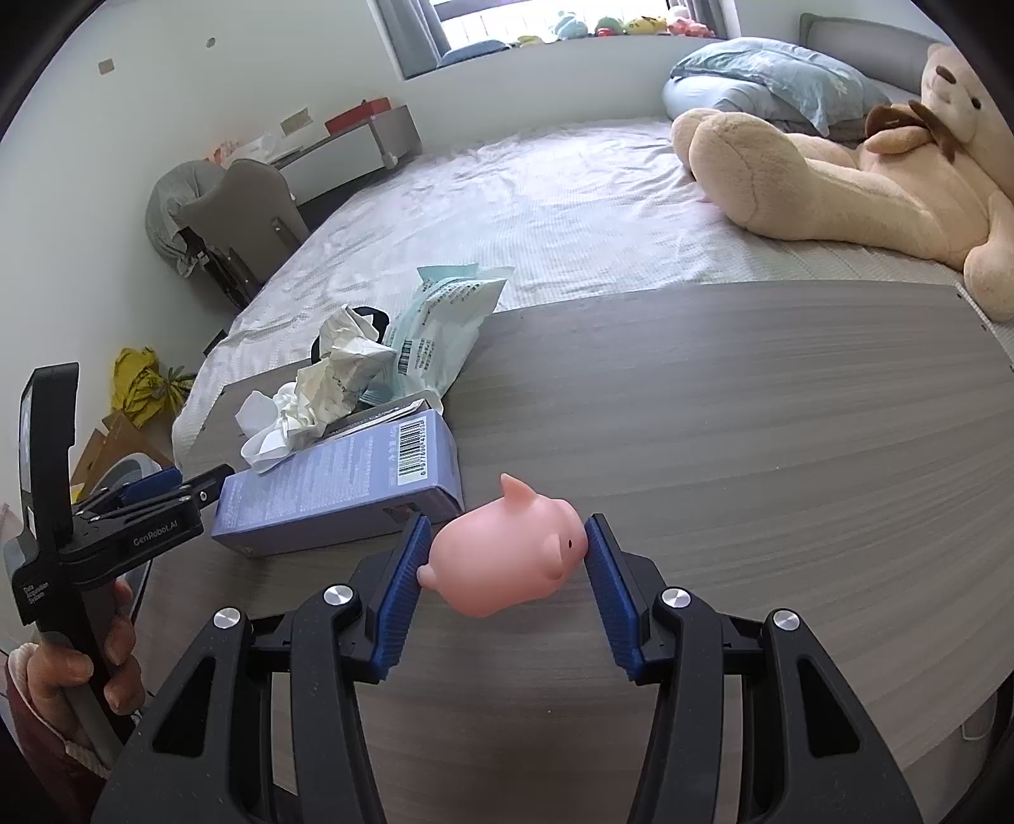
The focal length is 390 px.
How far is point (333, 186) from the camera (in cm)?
112.9
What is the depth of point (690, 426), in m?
0.17
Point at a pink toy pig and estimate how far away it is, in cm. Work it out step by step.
Position in the image: (508, 553)
Endpoints: (461, 516), (552, 592)
Span in pixels = sqrt((552 - 461)**2 + (592 - 516)**2) = 119 px
Physical span ~ 3.4 cm
Depth = focal length * physical span / span in pixels = 390 * 3.4 / 119 = 11.1 cm
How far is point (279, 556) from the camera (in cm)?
18.8
